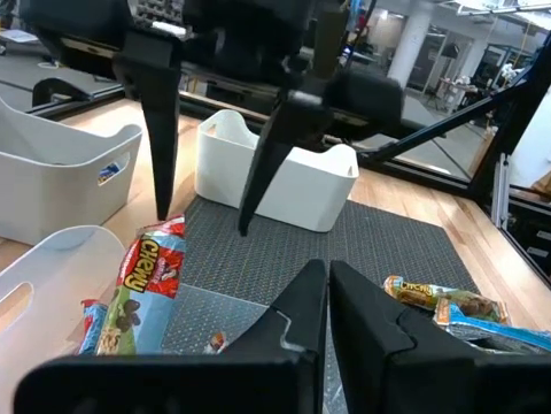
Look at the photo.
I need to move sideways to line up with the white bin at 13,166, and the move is 225 mm to the left.
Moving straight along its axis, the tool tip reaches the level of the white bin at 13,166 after 179 mm.
